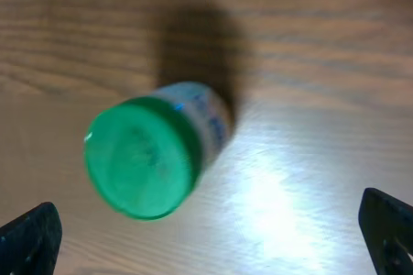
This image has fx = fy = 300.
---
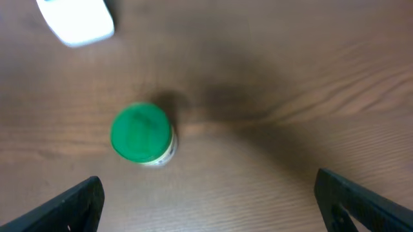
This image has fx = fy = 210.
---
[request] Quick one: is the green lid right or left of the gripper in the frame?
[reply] left
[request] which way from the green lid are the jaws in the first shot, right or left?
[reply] right
